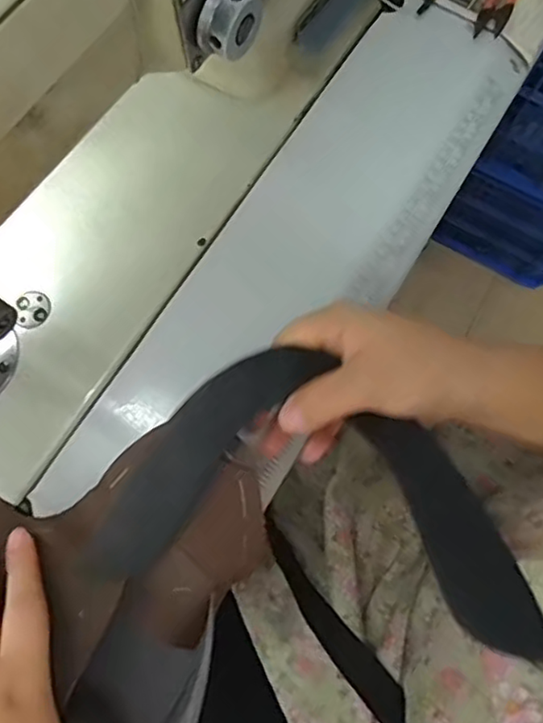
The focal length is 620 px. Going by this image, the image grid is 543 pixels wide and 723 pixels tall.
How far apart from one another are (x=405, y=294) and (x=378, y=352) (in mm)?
906

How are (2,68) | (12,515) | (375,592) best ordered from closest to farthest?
(2,68) < (12,515) < (375,592)

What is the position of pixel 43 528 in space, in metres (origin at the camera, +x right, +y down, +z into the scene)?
(-0.129, 0.091, 0.371)

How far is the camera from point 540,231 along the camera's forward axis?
95.0cm

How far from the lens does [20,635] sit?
0.312m

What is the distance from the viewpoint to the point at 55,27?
22.6 cm

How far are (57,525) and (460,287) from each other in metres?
0.985

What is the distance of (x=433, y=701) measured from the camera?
35.6cm

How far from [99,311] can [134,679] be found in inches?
8.80

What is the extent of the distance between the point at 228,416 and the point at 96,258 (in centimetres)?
16.0

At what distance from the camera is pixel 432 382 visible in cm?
33.4

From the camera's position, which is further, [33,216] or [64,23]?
[33,216]

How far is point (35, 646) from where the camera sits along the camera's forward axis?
310 millimetres

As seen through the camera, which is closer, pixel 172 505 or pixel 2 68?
pixel 2 68

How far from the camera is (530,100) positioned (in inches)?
28.05

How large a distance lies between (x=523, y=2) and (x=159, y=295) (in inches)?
14.08

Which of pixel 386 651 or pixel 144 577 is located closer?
pixel 144 577

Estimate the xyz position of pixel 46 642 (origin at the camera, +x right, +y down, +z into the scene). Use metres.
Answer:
(-0.105, 0.127, 0.314)

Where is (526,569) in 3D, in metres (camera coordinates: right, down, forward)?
(0.114, 0.090, 0.297)

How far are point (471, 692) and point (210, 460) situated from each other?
16.9 cm

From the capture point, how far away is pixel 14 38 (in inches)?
8.40

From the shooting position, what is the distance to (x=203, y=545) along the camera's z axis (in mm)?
346

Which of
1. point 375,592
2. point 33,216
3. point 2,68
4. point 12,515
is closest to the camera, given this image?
point 2,68
